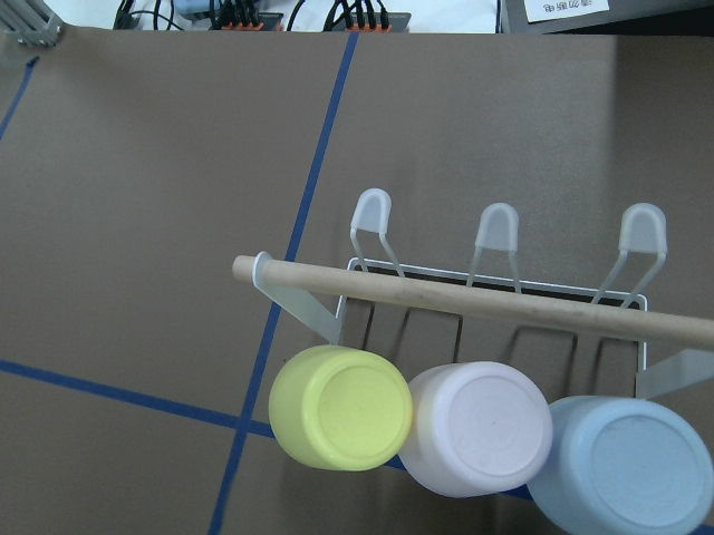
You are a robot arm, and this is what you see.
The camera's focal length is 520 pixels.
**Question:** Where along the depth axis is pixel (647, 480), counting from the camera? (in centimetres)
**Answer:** Looks like 21 centimetres.

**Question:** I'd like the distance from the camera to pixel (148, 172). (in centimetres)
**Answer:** The depth is 53 centimetres.

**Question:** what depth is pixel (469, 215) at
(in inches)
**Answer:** Pixel (469, 215) sits about 17 inches away.

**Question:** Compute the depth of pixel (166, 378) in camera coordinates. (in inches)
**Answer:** Close to 18 inches.

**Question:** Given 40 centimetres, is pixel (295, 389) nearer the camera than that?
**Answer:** yes

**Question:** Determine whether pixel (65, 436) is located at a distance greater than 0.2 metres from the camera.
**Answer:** yes

